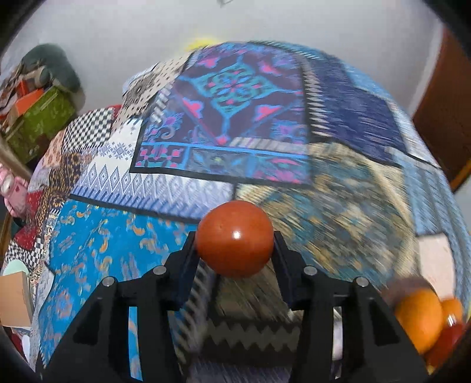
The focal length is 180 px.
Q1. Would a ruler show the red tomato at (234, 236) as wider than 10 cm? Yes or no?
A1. no

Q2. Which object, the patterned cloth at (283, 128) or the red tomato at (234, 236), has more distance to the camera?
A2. The patterned cloth is further.

